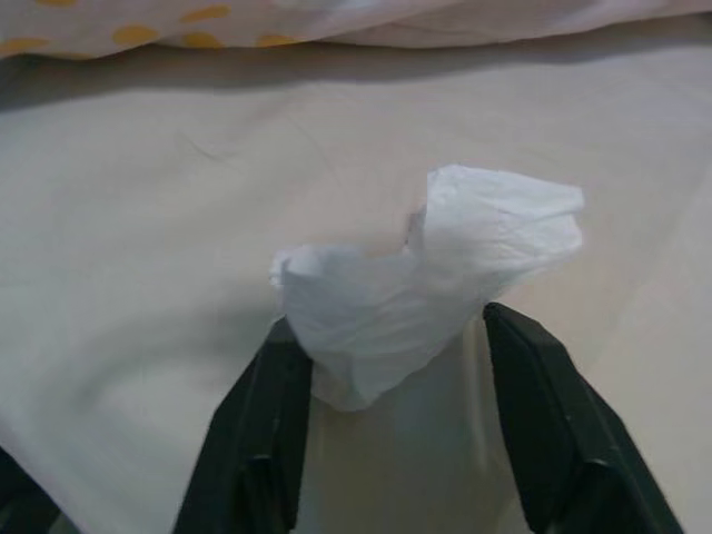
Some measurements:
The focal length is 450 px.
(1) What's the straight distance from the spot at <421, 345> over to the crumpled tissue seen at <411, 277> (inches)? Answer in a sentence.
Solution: The Euclidean distance from the spot at <421, 345> to the crumpled tissue seen at <411, 277> measures 0.6 inches.
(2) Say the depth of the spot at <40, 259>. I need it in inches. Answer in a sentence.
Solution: In camera coordinates, the spot at <40, 259> has a depth of 4.8 inches.
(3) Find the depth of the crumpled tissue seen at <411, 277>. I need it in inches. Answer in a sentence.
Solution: The crumpled tissue seen at <411, 277> has a depth from the camera of 3.8 inches.
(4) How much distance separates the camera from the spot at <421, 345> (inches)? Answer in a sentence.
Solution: The estimated depth of the spot at <421, 345> from the camera is 3.9 inches.
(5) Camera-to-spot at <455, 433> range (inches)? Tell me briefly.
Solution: The depth of the spot at <455, 433> is 3.8 inches.
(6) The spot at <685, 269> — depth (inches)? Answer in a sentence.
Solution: The z-distance from the camera to the spot at <685, 269> is 4.3 inches.
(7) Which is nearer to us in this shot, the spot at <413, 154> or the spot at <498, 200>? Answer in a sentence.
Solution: Depth-wise, of the spot at <413, 154> and the spot at <498, 200>, the nearer is the spot at <498, 200>.
